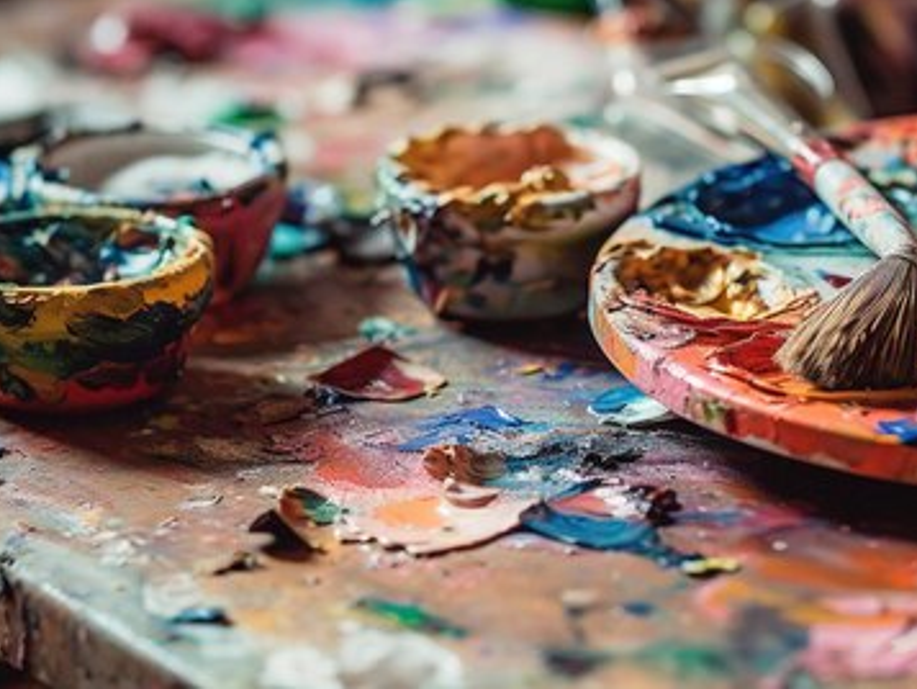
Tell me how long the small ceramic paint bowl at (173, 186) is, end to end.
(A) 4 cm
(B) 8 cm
B
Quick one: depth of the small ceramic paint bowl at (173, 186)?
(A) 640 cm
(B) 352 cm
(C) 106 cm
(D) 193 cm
C
